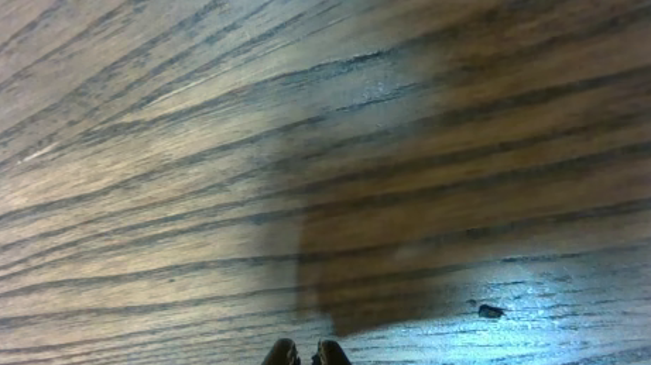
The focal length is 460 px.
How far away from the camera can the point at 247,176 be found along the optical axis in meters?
0.095

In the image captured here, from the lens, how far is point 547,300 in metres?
0.088

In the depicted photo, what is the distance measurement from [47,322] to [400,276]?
0.105m

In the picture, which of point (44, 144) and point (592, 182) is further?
point (44, 144)

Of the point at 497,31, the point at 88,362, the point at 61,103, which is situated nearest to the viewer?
the point at 497,31

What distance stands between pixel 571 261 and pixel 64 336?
0.132 metres

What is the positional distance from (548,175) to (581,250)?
0.051 feet

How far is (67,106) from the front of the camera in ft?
0.328

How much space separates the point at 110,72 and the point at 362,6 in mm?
54

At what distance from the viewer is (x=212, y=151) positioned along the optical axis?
0.095 metres

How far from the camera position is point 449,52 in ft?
0.254

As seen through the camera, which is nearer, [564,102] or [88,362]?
[564,102]

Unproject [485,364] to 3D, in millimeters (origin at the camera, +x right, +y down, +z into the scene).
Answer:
(34, 39, 97)

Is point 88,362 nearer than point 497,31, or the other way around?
point 497,31

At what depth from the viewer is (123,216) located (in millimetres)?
107

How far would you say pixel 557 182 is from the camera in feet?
0.264

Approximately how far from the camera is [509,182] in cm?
8.2

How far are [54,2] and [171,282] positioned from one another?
2.63 inches

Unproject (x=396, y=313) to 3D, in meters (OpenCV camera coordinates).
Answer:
(0.015, 0.028, 0.097)

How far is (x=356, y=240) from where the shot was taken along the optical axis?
0.094m

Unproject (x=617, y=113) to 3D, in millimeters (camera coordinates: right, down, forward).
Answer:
(46, -11, 74)

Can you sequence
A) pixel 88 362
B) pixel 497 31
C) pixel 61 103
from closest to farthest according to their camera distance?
pixel 497 31, pixel 61 103, pixel 88 362

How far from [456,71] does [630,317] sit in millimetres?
56
